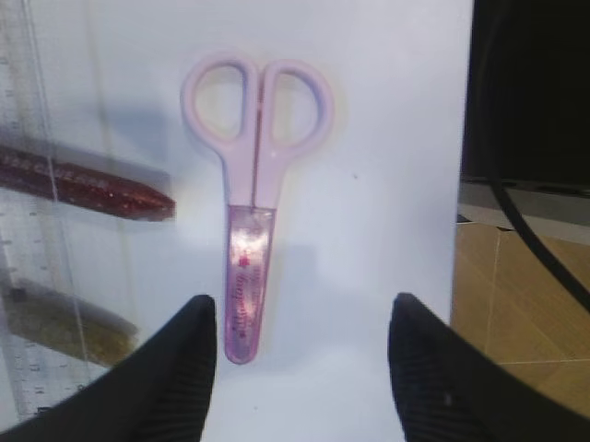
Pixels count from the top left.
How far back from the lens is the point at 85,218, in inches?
6.7 inches.
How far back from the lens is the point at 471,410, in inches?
2.8 inches.
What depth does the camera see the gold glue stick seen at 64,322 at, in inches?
6.9 inches.
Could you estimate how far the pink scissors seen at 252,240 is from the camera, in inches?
6.8 inches.
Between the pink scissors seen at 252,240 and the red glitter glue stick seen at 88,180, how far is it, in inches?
2.4 inches.
